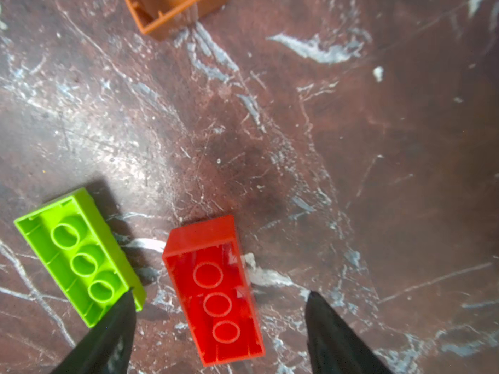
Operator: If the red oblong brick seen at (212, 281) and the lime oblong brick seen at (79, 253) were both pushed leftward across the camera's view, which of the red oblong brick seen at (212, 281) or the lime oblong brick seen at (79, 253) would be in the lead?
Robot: the lime oblong brick
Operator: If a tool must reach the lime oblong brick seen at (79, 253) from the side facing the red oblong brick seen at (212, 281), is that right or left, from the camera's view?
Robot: right
